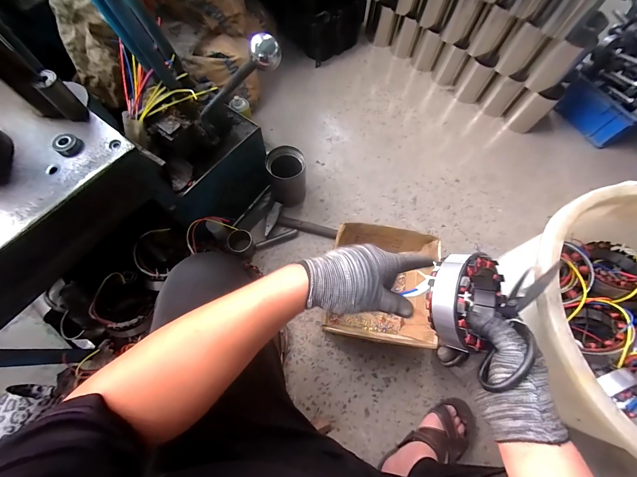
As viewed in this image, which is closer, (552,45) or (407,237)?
(407,237)

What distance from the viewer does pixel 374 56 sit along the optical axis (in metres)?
1.280

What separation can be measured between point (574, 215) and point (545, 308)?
0.551ft

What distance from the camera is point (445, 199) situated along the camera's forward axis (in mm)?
980

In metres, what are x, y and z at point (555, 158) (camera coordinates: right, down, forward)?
(0.960, -0.323, 1.104)

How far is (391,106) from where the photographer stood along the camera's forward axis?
1131 mm

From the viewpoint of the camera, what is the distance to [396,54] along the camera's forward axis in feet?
4.147

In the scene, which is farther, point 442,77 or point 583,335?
point 442,77

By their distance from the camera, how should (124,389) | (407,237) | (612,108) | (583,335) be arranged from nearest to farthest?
1. (124,389)
2. (583,335)
3. (407,237)
4. (612,108)

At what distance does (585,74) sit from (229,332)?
1544 millimetres

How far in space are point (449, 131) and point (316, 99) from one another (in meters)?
0.622

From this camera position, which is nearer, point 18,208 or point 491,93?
point 18,208

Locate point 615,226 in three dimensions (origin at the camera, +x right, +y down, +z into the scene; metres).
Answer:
(0.547, -0.022, 0.502)

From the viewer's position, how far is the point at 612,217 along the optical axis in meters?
0.488

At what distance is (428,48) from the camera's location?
1.157 meters

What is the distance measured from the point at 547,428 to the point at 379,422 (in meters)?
0.549

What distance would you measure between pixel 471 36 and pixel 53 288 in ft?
5.092

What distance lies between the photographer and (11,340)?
758 mm

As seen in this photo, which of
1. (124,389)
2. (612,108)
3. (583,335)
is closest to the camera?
(124,389)

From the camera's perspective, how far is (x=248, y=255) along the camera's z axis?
2.854ft

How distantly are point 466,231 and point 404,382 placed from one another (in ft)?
1.737

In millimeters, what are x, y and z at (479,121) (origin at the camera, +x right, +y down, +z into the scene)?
(690, -501, 1166)

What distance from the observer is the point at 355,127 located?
1087mm
